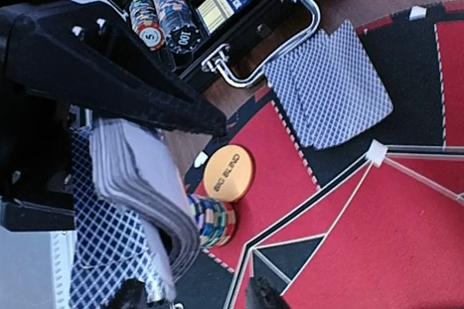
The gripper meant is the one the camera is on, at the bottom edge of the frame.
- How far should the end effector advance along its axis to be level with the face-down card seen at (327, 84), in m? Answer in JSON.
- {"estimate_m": 0.156}
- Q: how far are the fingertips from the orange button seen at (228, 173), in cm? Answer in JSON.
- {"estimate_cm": 17.8}
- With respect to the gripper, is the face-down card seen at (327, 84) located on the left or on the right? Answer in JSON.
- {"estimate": "right"}
